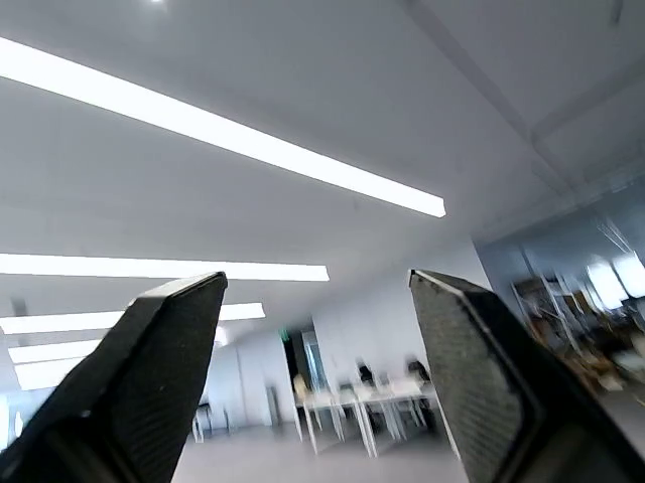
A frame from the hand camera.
(1) Estimate depth: the surface at 122,467. I need it in mm. No need to be exact. Answer in JSON.
Solution: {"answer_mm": 54}
(2) Guess how far the surface at 149,392 is from the lens. I need it in mm. No need to be exact. Answer in JSON.
Solution: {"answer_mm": 60}
(3) What distance separates the surface at 75,374 from the camera in mm? No need to be exact. Answer in JSON.
Solution: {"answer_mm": 56}
